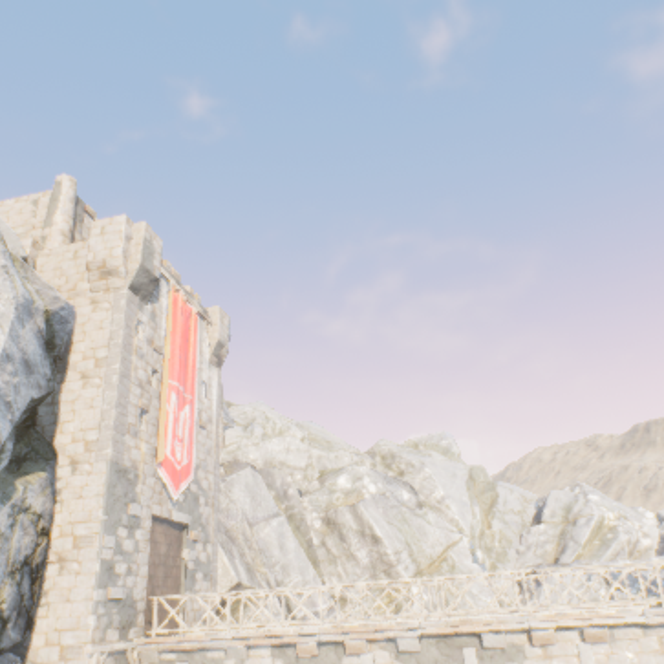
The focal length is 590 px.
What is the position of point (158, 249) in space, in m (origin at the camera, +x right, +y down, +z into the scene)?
(-7.10, -3.33, 23.66)

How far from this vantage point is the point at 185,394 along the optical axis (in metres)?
25.1

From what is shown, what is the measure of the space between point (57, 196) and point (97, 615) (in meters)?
18.6

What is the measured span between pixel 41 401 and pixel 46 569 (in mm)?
5169

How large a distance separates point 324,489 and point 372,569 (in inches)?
226

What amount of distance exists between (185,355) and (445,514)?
827 inches

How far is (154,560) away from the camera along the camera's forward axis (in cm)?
2118

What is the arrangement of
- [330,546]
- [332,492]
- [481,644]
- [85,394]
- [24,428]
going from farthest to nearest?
1. [332,492]
2. [330,546]
3. [85,394]
4. [24,428]
5. [481,644]

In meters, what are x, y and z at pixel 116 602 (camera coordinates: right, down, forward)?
(-6.74, 8.45, 18.21)

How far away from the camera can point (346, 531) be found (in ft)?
114

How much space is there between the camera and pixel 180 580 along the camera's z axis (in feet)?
74.9

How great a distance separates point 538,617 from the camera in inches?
652

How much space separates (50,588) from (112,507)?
110 inches

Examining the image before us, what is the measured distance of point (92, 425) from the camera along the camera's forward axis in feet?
64.5

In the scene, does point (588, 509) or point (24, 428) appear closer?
point (24, 428)

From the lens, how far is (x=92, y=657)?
16.6m

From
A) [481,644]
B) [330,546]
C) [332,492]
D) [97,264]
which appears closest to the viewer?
[481,644]

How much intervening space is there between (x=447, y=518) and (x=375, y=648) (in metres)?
20.9

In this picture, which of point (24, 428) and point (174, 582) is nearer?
point (24, 428)

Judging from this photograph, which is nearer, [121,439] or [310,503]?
[121,439]

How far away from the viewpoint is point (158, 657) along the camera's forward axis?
726 inches

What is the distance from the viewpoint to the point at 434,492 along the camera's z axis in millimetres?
38891

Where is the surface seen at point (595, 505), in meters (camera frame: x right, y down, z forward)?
(16.73, 11.09, 37.80)
